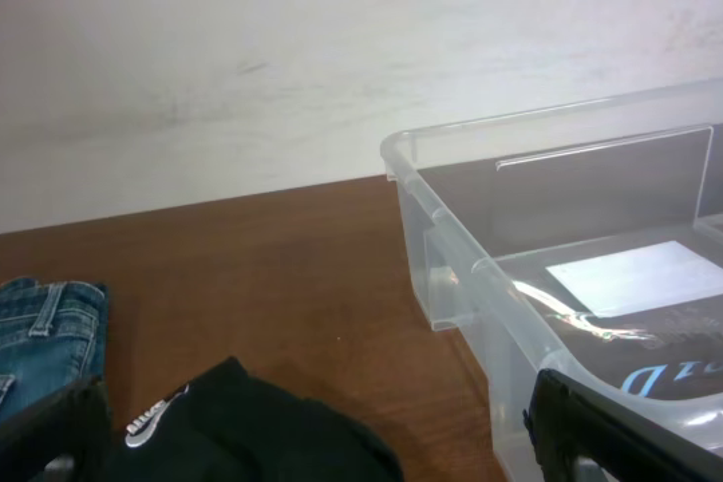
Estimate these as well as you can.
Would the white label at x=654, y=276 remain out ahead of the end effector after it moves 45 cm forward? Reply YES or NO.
NO.
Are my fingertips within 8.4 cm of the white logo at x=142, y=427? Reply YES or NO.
NO.
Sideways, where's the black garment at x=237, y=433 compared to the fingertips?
Left by 4.7 cm.
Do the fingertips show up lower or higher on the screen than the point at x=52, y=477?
Higher.
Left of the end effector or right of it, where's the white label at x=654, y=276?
Right.
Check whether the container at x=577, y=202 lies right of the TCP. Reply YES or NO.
YES.
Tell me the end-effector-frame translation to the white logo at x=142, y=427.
Left by 9.8 cm, down by 12.0 cm and forward by 9.4 cm.
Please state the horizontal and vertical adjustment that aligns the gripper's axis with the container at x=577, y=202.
Right by 22.4 cm and down by 6.4 cm.
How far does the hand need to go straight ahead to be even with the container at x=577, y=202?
28.8 cm.
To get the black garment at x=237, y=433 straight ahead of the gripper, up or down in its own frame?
Down.
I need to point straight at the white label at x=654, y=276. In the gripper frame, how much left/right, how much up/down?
Right by 26.9 cm and down by 10.7 cm.
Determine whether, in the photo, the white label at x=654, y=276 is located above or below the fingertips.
Above.
